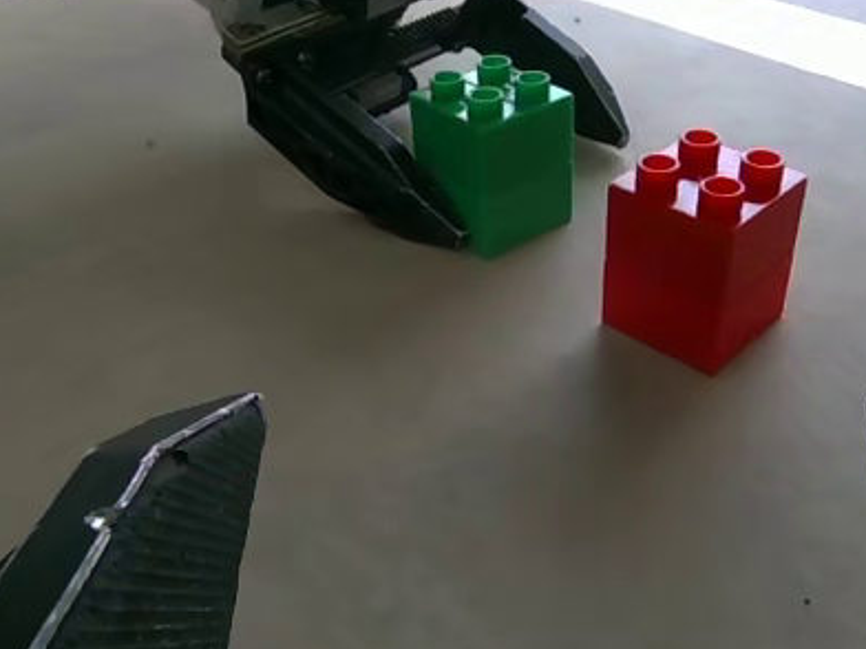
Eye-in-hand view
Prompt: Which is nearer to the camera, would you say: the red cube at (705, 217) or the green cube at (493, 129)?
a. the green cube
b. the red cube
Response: b. the red cube

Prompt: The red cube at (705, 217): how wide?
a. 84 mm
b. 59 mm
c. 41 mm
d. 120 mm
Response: c. 41 mm

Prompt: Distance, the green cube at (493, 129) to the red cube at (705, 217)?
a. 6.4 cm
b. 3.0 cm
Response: a. 6.4 cm

